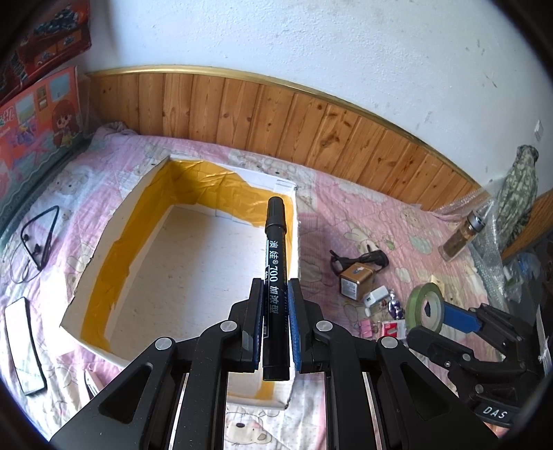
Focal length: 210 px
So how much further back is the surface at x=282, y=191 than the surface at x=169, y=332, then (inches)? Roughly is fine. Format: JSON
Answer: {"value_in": 4}
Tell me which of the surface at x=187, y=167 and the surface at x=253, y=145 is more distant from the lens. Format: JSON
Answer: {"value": "surface at x=253, y=145"}
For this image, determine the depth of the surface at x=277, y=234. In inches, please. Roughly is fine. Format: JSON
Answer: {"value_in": 6}
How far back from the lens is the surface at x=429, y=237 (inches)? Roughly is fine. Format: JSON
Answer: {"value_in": 22}
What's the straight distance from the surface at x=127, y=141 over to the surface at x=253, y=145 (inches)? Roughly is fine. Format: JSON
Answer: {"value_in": 15}
